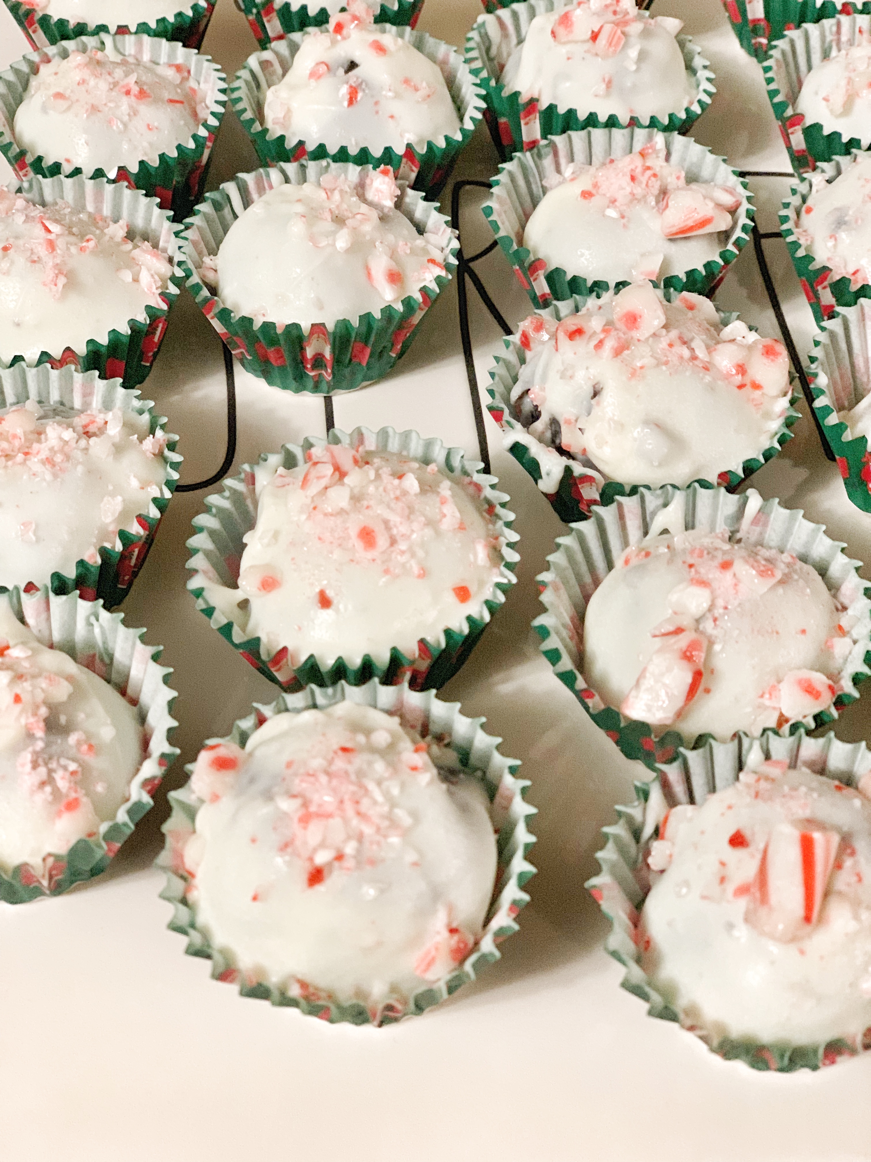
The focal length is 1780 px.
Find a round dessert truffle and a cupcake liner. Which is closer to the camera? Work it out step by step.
Round dessert truffle: pixel (339, 855), depth ≈ 21.1 cm
Cupcake liner: pixel (469, 758), depth ≈ 23.4 cm
Comparison: 21.1 < 23.4
Closer to the camera: round dessert truffle
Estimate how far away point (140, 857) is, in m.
0.237
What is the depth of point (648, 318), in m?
0.267
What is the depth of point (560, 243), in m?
0.295
